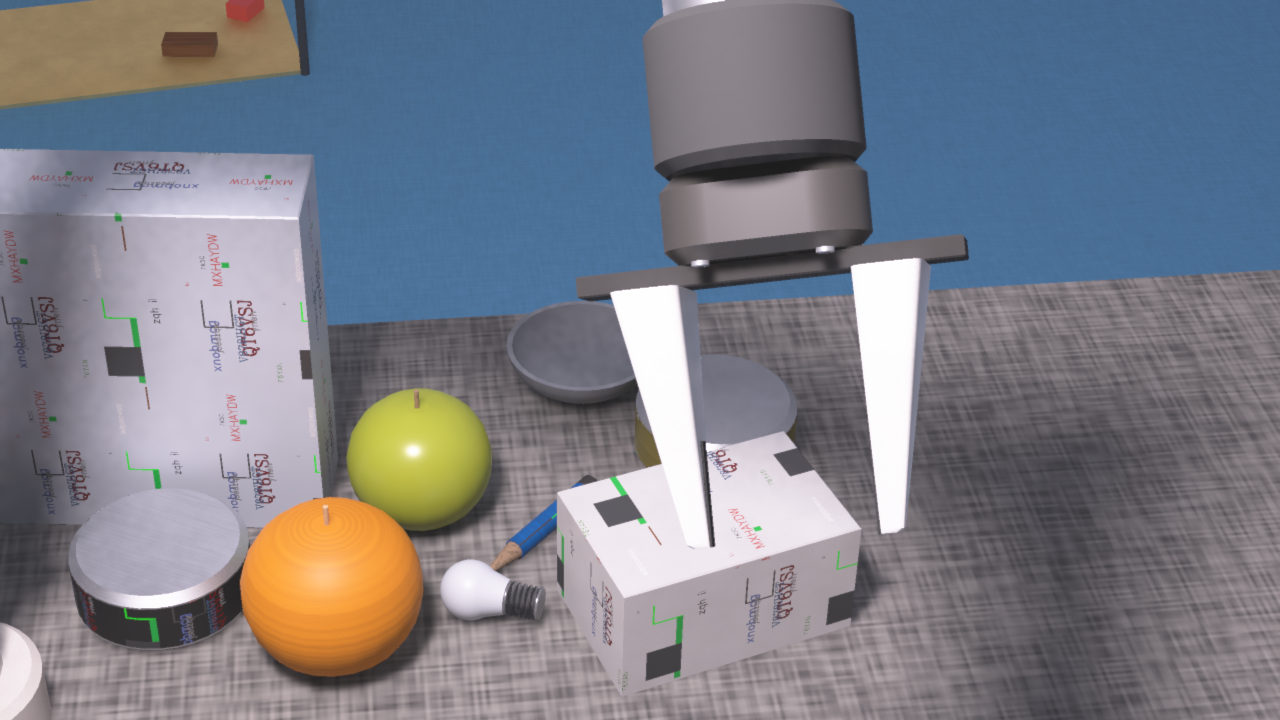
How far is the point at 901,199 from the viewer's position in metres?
2.580

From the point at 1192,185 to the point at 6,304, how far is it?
1.929 meters

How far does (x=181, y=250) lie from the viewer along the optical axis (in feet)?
3.148

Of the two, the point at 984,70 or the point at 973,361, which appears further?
the point at 984,70

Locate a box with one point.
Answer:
(706, 594)

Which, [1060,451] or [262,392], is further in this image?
[1060,451]

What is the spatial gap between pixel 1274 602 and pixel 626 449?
339 mm

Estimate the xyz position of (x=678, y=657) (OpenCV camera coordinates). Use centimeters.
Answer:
(1.8, 13.8, 97.4)

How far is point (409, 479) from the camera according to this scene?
1020 millimetres

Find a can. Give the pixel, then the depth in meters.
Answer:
[159, 568], 0.985 meters

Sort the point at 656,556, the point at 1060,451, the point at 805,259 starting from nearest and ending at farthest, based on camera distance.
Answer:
the point at 805,259, the point at 656,556, the point at 1060,451

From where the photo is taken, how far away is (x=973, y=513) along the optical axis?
1.084m

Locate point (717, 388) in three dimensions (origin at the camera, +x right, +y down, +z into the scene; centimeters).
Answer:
(4.1, 1.5, 110.6)

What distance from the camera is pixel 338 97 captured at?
274.7 cm

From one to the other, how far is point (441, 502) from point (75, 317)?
19.5cm

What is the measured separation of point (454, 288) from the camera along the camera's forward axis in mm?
2404

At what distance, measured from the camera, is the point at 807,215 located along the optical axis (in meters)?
0.555

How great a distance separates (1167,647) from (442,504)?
358 mm

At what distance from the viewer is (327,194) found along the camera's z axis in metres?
2.557
